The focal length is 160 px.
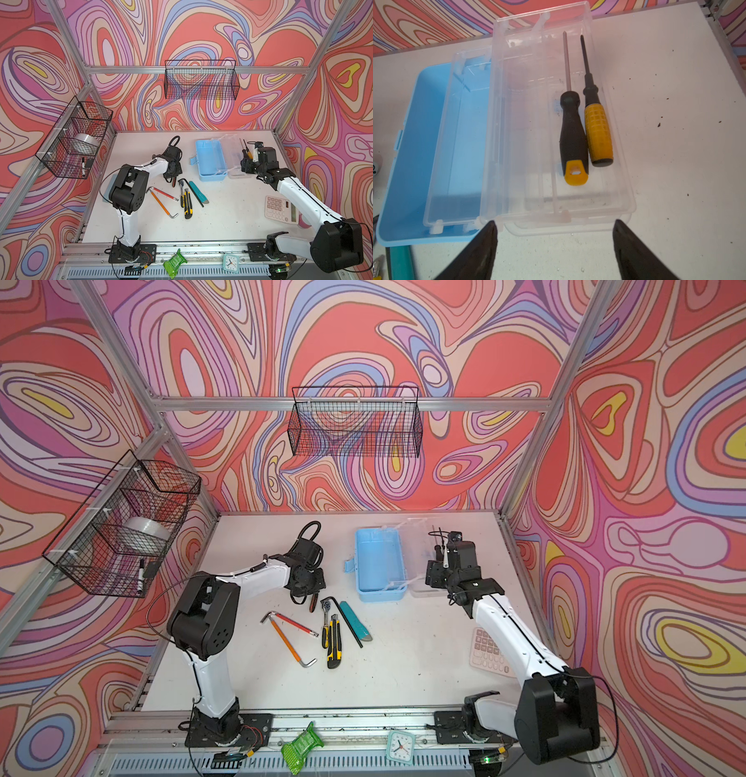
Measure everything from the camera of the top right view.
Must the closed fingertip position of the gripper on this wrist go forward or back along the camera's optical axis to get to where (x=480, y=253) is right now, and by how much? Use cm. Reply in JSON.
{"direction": "back", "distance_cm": 2.2}

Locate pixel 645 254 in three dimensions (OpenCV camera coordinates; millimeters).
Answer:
(36, 45, 67)

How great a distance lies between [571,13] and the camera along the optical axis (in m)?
0.204

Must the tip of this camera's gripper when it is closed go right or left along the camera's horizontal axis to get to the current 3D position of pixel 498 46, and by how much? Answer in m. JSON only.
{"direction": "left", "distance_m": 0.075}

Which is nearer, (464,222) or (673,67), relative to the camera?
(464,222)

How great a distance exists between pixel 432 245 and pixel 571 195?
0.781 feet

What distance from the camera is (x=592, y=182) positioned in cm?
25.3

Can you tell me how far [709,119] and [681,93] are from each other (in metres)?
0.057

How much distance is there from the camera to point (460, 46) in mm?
393

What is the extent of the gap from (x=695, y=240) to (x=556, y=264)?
190mm

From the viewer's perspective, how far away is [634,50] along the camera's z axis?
32.9cm

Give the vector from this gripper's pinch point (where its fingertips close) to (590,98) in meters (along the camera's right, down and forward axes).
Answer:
(0.037, -0.091, 0.070)

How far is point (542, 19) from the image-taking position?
0.209 meters

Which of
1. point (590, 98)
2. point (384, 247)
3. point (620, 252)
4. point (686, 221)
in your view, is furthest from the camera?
point (384, 247)

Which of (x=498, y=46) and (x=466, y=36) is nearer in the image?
(x=498, y=46)

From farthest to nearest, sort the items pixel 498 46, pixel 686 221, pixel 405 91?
1. pixel 405 91
2. pixel 686 221
3. pixel 498 46

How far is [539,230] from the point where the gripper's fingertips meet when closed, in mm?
167

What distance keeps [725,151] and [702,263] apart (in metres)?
0.153

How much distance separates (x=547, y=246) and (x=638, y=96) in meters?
0.281

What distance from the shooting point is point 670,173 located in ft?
0.809

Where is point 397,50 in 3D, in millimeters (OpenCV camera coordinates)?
(-478, -247, 438)

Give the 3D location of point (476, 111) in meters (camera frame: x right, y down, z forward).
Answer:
(-0.173, -0.055, 0.318)

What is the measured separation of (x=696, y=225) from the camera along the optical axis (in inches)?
8.75

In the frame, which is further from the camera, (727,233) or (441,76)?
(441,76)

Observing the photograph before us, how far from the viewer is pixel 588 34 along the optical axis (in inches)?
7.95

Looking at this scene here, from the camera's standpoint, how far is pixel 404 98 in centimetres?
35.6

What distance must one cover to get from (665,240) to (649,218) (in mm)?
29
